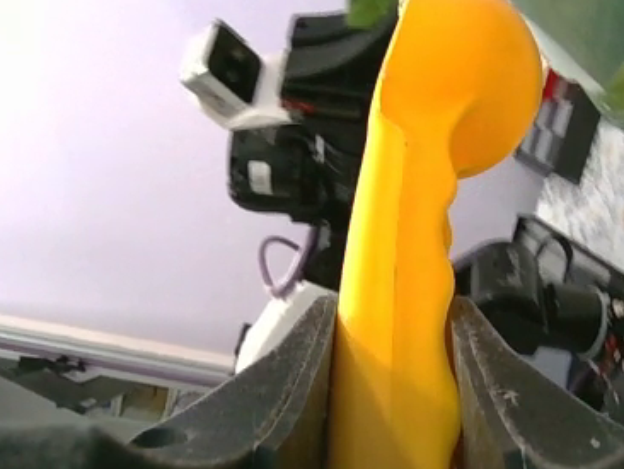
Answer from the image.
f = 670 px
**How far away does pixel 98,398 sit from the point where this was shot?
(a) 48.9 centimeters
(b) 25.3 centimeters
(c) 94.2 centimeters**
(c)

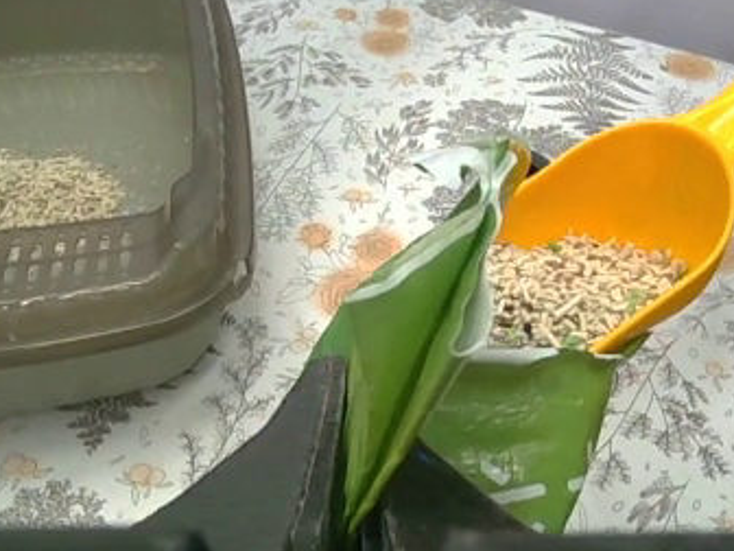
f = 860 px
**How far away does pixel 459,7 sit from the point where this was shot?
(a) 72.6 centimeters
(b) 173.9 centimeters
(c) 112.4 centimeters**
(a)

